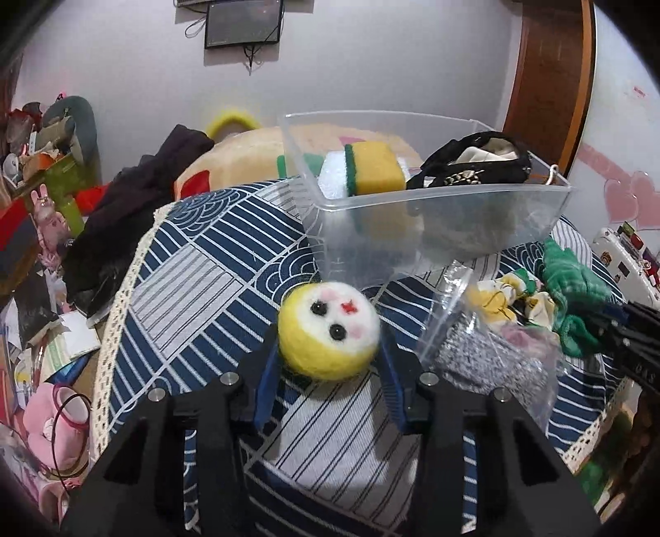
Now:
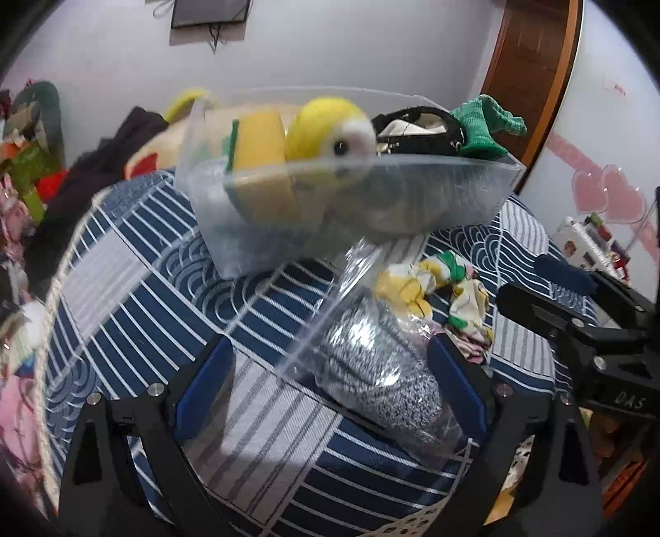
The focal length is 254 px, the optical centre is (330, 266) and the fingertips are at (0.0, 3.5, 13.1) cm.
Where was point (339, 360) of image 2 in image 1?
[452, 372]
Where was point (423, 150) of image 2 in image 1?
[504, 177]
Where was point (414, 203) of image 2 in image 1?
[493, 225]
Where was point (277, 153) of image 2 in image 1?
[395, 180]
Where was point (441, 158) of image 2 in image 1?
[519, 185]
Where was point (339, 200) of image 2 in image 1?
[430, 223]
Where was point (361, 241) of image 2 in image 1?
[454, 262]
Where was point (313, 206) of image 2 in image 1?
[414, 228]
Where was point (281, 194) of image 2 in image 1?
[396, 218]
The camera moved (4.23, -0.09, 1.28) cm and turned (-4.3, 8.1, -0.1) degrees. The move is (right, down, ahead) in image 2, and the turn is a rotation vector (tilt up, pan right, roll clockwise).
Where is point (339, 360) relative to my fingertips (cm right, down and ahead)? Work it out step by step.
Match in image 1: (452, 372)
Lens distortion: too large to triangulate
Depth by eye: about 10.0 cm
Right of the camera: about 0.4 cm
Down from the camera: about 3.9 cm
Offset = (right, down, depth) - fingertips = (0.4, 3.9, 10.0) - (0.0, 3.5, 13.1) = (0.4, 0.4, -3.1) cm
Between the fingers? maybe
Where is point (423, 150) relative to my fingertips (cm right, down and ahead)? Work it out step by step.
Match in image 1: (504, 177)
Lens distortion: too large to triangulate
Depth by eye: about 13.0 cm
Right of the camera: about 5.4 cm
Down from the camera: about -6.8 cm
Offset = (right, down, depth) - fingertips = (5.4, -6.8, 13.0) - (0.0, 3.5, 13.1) = (5.4, -10.3, -0.1) cm
Between the fingers? no
